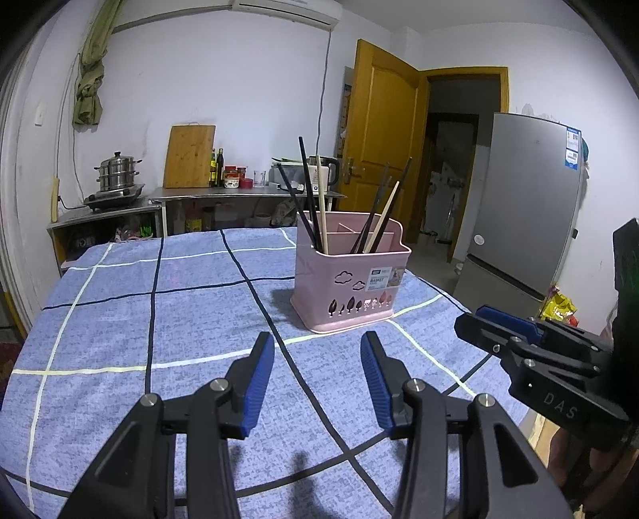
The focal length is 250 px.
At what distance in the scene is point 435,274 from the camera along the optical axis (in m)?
2.435

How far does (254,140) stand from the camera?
1513mm

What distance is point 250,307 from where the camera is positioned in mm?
346

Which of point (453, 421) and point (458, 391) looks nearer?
point (453, 421)

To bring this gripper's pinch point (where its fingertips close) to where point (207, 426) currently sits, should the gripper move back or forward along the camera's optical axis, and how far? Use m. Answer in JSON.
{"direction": "back", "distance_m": 0.074}

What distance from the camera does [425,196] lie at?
322.4cm

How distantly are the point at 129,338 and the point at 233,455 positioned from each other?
202 mm

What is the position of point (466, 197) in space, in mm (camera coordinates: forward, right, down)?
(2537, 1865, -952)

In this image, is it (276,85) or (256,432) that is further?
(276,85)

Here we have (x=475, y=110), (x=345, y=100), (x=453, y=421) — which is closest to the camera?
(x=453, y=421)

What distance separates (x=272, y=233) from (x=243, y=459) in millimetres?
573

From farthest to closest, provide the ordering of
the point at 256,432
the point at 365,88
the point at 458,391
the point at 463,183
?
1. the point at 463,183
2. the point at 365,88
3. the point at 458,391
4. the point at 256,432

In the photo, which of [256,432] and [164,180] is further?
[164,180]

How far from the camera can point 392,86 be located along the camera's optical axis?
1396mm

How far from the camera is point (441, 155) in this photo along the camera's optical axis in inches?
124.57

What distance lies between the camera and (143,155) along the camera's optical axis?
1.180 meters

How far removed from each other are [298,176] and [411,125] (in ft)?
3.517

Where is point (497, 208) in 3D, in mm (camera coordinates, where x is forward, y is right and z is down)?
(892, 850, -311)

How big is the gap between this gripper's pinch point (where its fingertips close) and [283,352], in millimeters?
159

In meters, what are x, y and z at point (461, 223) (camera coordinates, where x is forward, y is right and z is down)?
(2.686, 1.839, -0.648)

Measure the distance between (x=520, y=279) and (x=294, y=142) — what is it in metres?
1.695

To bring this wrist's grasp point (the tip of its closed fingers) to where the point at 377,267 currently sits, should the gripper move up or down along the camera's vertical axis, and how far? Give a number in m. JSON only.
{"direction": "up", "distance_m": 0.044}

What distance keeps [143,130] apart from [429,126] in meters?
3.440

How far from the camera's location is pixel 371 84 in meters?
1.325

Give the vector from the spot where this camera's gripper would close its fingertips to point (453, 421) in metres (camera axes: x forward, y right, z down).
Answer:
(-0.073, 0.043, 0.011)

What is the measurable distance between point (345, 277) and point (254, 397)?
0.735 ft

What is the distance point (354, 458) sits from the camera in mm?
163
